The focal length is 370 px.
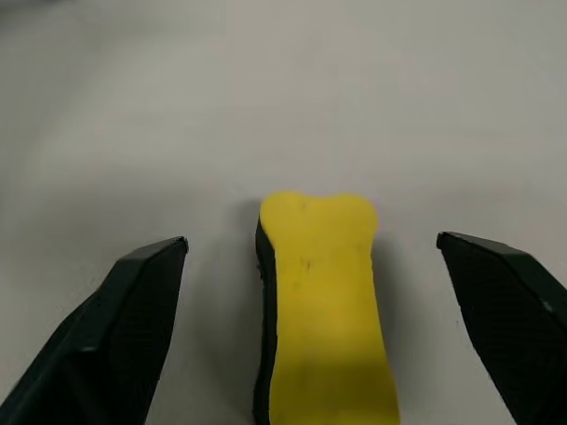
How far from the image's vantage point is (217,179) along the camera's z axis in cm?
14.6

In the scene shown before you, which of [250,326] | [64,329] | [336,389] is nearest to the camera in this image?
[64,329]

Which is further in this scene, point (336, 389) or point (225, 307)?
point (225, 307)

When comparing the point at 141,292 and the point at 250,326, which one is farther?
the point at 250,326

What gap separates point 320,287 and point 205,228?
5.1 centimetres

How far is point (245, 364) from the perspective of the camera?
4.37 inches

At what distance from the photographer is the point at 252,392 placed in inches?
4.24

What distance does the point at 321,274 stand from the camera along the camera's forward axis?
0.348ft

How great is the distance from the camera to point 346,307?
0.333ft

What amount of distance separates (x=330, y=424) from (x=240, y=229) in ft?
0.24

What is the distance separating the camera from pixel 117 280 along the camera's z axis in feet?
0.23

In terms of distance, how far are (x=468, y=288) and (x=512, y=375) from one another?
2.2 centimetres

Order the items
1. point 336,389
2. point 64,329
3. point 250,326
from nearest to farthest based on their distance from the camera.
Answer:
1. point 64,329
2. point 336,389
3. point 250,326

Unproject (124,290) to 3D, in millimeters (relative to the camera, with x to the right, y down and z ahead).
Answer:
(-30, 15, 67)

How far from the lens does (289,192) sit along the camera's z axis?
0.12 metres

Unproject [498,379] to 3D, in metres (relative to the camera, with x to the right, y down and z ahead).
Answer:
(0.045, 0.035, 0.077)

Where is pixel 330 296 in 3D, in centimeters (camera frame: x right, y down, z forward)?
(1.3, 2.3, 10.3)

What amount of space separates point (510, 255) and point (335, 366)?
0.159ft

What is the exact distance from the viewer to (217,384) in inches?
4.14

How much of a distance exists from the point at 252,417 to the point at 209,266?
49 mm

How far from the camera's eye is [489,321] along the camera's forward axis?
0.08 meters

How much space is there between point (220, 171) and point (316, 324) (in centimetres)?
7.6

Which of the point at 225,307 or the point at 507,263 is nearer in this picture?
the point at 507,263
